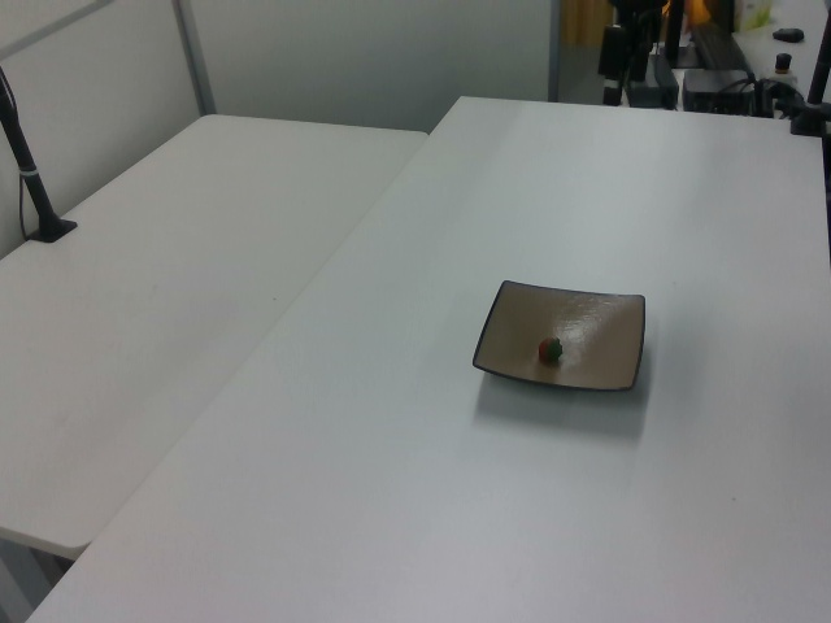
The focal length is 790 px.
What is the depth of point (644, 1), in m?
0.935
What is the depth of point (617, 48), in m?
0.943
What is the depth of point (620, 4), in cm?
94.8
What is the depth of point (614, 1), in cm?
95.2
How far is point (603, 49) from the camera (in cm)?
95.3
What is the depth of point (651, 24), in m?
0.984
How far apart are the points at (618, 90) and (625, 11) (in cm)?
9.4
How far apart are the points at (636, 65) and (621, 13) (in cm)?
12.1
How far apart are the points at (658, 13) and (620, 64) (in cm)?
12.9
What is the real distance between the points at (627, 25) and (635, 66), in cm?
11.3
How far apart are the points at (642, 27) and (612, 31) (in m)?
0.054
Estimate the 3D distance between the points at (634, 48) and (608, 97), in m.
0.065
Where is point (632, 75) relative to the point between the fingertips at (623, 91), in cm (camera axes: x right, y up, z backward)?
1.9, 2.9, -2.7
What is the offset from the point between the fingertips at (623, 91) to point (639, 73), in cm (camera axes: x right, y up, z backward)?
2.6, 3.0, -2.1
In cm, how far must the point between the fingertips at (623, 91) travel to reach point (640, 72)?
4.6
